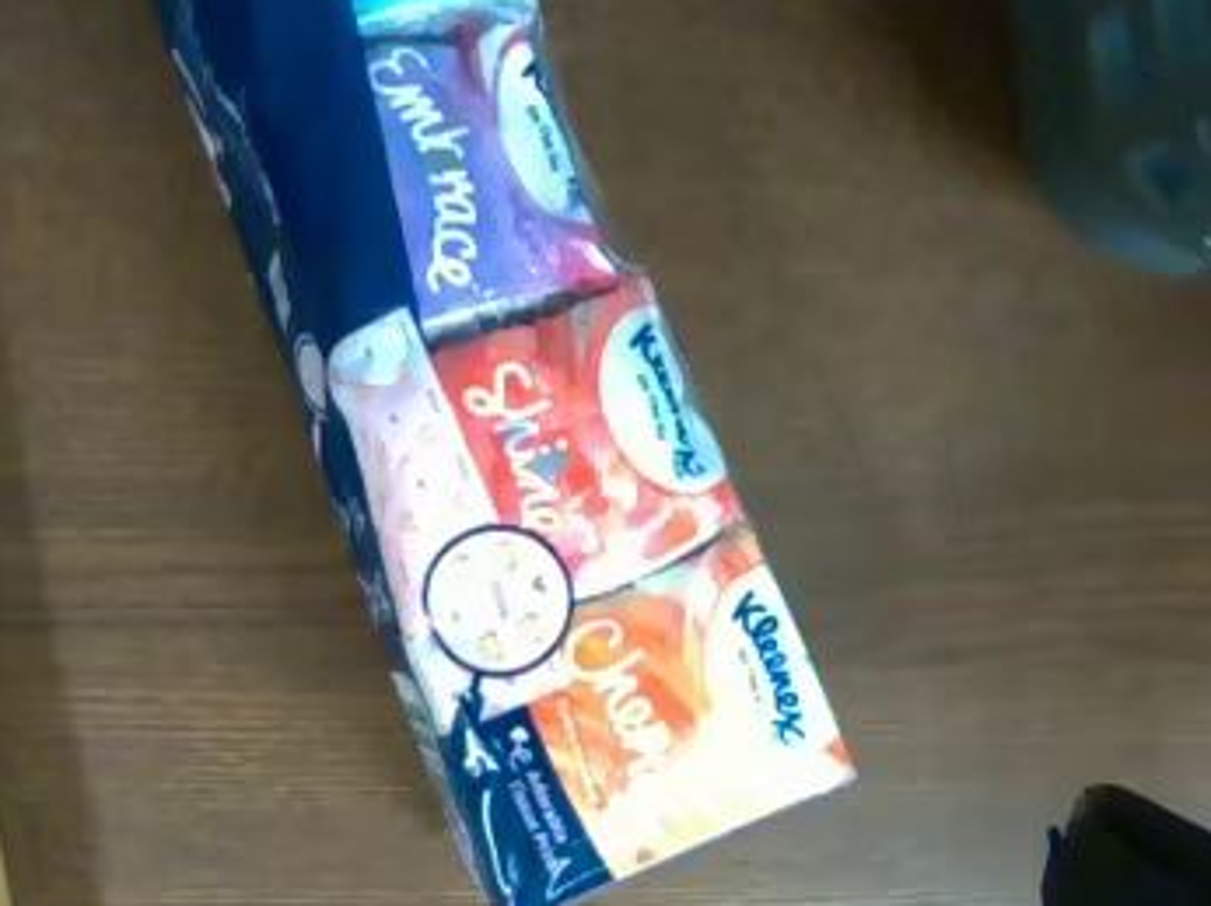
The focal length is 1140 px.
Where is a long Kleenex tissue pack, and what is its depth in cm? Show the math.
Pixel: (624, 729)
Edges: (299, 382), (615, 258)
Apparent size = √((615 - 299)² + (382 - 258)²) = 339 px
True size ≈ 6.4 cm
Depth = focal length × true size / apparent size = 1140 × 6.4 / 339 = 21.5 cm
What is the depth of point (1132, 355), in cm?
29.1
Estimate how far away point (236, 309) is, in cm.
26.1
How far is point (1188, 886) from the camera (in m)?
0.079
